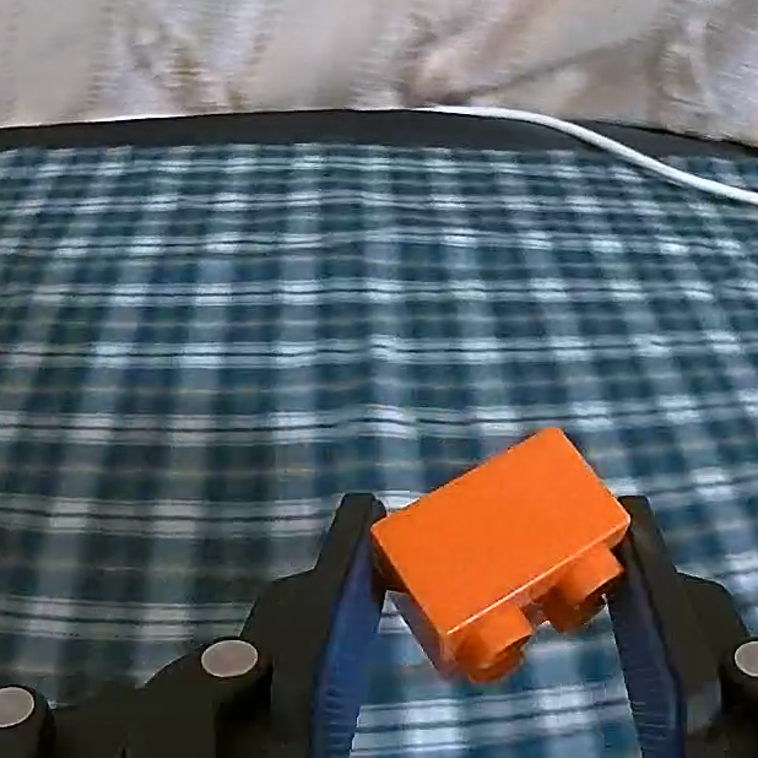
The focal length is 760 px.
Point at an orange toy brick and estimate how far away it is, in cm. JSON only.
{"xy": [501, 567], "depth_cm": 9.8}
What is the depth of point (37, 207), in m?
0.350
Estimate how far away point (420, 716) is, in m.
0.188
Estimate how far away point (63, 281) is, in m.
0.308
